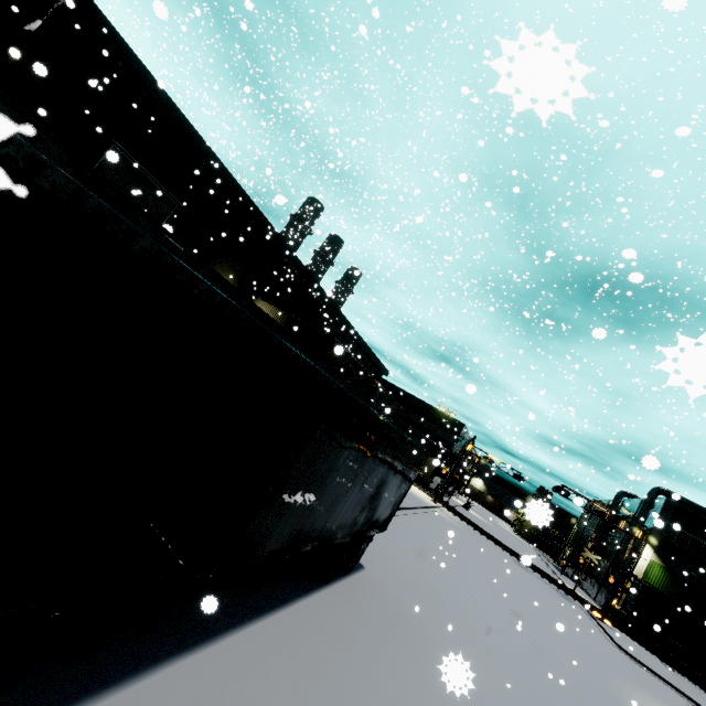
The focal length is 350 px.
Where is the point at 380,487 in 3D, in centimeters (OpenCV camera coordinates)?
(64, 319, 841)

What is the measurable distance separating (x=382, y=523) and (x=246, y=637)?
5.46 metres

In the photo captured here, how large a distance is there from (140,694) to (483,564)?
25110 mm

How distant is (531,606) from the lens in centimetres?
2036

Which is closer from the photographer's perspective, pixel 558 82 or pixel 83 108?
pixel 558 82

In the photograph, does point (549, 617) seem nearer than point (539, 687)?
No

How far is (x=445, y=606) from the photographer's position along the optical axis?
11.9 meters

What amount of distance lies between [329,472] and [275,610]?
9.72 ft

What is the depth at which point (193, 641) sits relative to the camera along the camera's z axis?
4758mm

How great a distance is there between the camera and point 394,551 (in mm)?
14188

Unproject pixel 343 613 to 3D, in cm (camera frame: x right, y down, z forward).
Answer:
(-20, 564, 763)

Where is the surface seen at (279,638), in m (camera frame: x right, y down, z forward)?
(-1.20, 4.67, 5.79)

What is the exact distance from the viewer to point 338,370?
22.3 m

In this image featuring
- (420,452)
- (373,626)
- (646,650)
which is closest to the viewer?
(373,626)

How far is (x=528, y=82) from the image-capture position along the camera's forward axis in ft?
1.29

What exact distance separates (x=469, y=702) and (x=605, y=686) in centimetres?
1222

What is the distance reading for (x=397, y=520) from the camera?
2014cm

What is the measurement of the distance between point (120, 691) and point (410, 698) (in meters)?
5.15

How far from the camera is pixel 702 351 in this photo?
924mm

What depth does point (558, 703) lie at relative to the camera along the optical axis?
1010 cm

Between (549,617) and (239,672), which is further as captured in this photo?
(549,617)

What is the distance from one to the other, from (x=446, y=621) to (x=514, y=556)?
32822mm

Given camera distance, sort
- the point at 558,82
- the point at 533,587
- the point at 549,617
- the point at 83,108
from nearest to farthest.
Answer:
the point at 558,82, the point at 83,108, the point at 549,617, the point at 533,587
